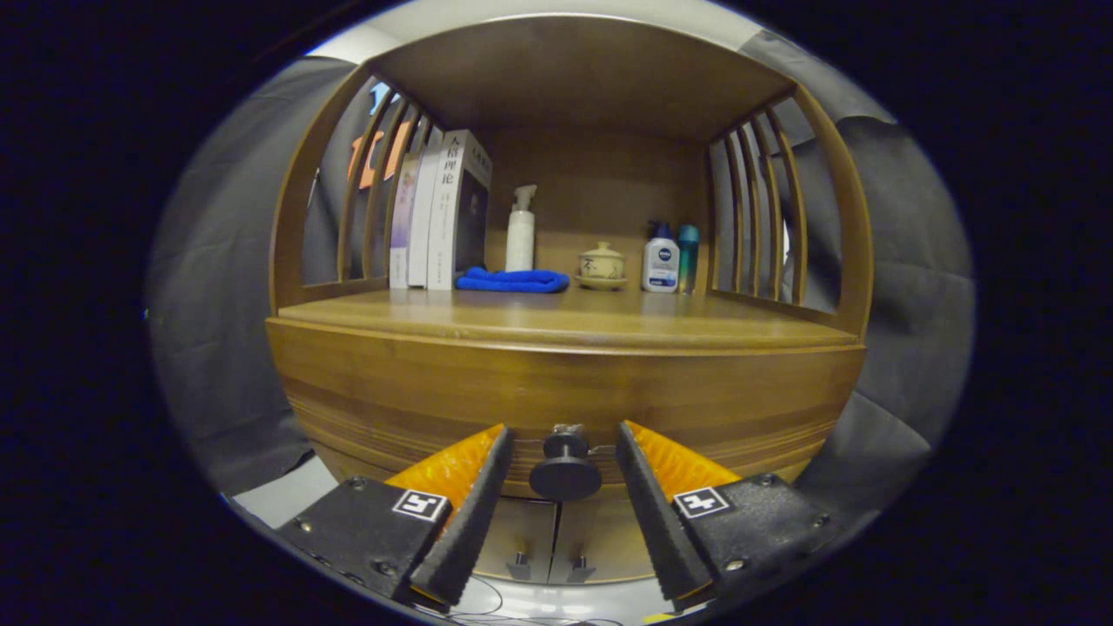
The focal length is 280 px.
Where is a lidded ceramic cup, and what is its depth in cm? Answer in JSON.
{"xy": [602, 265], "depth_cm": 41.0}
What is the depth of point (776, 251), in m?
0.27
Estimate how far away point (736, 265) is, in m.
0.37
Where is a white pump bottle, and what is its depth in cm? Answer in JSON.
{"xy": [521, 230], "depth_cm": 43.2}
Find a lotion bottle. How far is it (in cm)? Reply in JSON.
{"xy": [661, 258], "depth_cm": 43.6}
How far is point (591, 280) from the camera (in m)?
0.42
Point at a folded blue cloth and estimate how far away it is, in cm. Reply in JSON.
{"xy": [513, 280], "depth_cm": 35.6}
